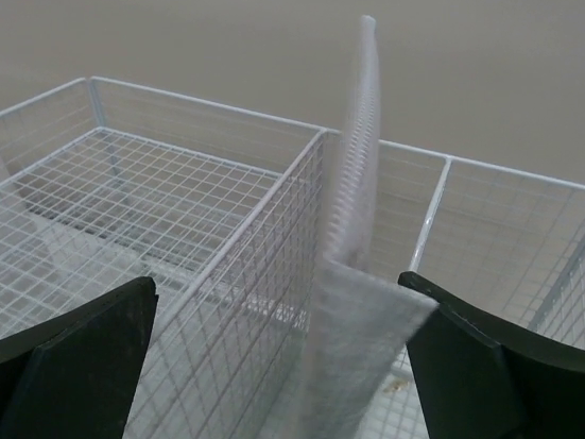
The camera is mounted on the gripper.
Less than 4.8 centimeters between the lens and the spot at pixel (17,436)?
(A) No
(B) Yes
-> A
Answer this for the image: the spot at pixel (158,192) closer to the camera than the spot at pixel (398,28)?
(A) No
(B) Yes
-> A
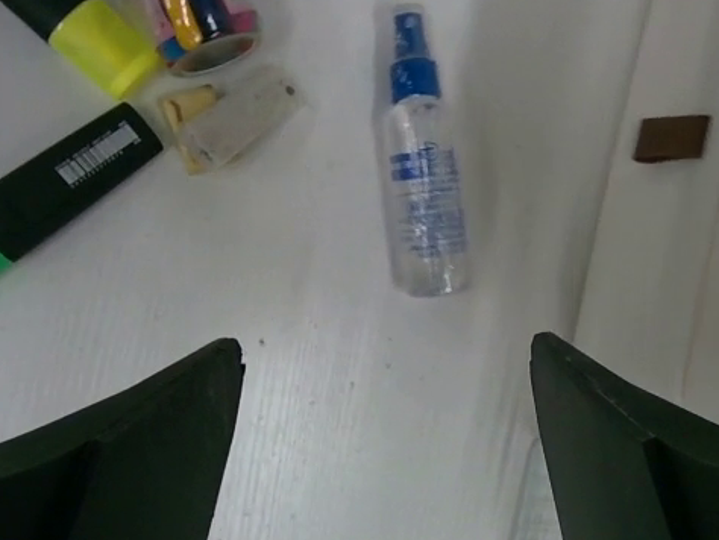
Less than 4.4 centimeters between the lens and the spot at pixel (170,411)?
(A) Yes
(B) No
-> B
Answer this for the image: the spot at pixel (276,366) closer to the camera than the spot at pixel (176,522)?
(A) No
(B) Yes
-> A
